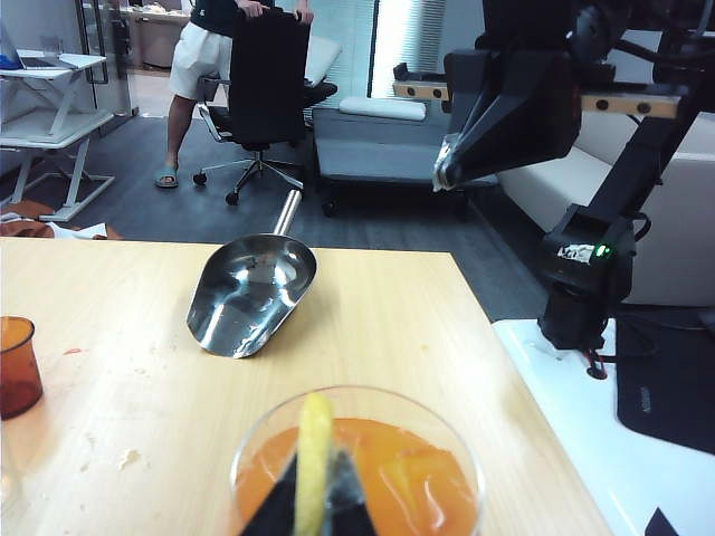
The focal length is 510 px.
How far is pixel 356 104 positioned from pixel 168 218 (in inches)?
77.95

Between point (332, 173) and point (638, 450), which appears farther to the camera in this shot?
point (332, 173)

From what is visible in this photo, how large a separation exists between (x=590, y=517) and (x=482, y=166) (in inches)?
10.51

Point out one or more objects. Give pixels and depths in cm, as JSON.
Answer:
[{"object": "lemon slice", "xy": [314, 452], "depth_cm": 9.2}, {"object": "metal scoop", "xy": [251, 293], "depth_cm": 57.1}]

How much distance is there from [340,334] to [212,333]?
0.13 m

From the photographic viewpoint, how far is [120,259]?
2.113 feet

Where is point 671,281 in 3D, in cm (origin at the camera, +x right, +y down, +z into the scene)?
(107.9, 4.5, 180.5)

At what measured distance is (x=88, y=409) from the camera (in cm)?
41.4

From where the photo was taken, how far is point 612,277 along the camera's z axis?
0.48 metres

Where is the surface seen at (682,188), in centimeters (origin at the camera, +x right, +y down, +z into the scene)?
(102.0, -26.3, 165.1)

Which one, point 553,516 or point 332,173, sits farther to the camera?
point 332,173

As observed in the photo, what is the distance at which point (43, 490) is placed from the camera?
1.128 ft

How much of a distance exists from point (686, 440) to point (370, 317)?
316 millimetres

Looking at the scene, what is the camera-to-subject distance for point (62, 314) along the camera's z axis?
52.8 centimetres

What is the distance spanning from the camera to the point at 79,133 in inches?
103.24

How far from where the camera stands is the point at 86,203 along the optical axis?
2.76m

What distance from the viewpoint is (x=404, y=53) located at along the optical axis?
423.9 centimetres
